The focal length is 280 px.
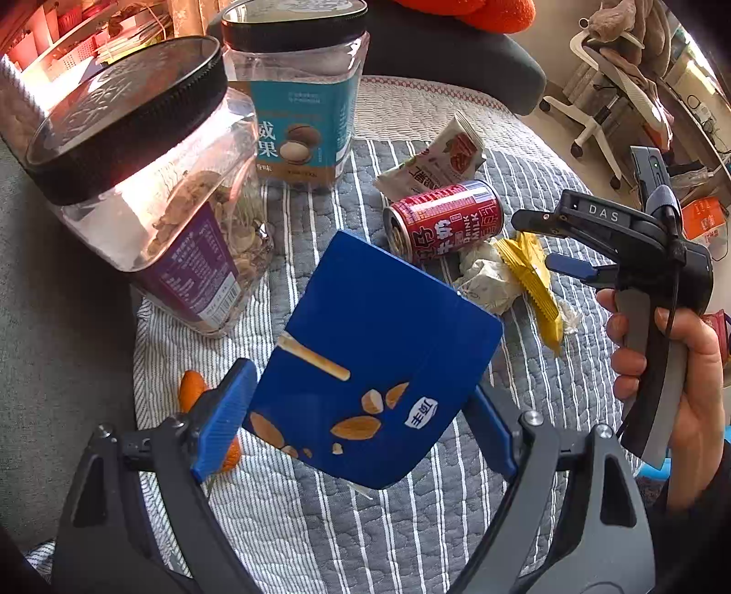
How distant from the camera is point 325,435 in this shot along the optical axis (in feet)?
0.304

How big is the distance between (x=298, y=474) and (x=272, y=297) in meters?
0.127

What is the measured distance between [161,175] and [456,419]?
22.5cm

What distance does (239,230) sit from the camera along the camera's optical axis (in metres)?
0.142

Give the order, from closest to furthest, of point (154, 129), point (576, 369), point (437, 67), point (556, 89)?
point (154, 129) < point (576, 369) < point (437, 67) < point (556, 89)

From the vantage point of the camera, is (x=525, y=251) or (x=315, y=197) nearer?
(x=525, y=251)

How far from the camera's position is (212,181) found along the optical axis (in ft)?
0.305

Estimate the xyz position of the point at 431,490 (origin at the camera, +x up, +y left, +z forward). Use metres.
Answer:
(-0.148, -0.057, 0.163)

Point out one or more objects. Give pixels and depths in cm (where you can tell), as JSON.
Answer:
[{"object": "orange peel", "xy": [192, 389], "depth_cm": 14.8}, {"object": "white office chair", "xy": [612, 105]}, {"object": "white snack wrapper", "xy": [439, 160], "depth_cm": 20.7}, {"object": "striped quilt", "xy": [411, 526], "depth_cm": 15.2}, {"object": "red milk can", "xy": [446, 220], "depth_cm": 17.9}, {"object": "blue snack box", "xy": [375, 366], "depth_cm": 8.9}]

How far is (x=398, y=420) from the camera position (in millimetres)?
90

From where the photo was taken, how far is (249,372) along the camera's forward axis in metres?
0.094

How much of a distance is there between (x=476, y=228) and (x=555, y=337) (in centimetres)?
10.1

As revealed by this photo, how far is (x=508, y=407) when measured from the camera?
0.075 meters

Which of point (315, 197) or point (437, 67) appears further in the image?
point (437, 67)

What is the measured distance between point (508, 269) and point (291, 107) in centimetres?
18.2

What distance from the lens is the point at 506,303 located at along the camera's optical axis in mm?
192

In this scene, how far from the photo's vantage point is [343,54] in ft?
0.386

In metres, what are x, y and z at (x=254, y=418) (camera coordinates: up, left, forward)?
(-0.049, 0.038, 0.094)
